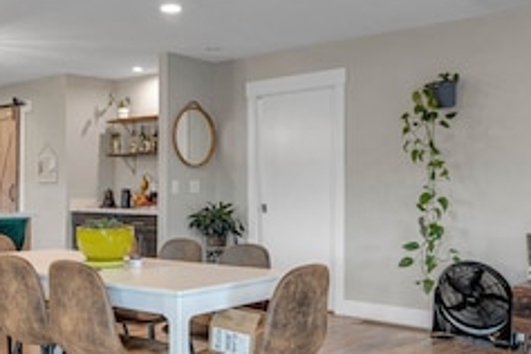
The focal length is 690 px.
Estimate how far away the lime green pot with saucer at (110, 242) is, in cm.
348.8
